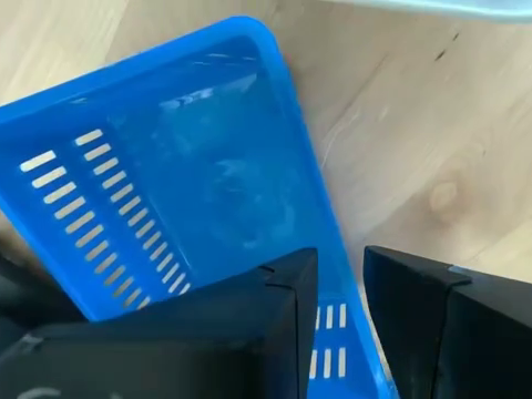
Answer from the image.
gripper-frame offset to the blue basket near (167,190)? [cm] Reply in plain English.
The fingertips will meet the blue basket near (167,190) after a gripper-frame move of 7.8 cm to the left, 0.1 cm up and 7.3 cm forward.
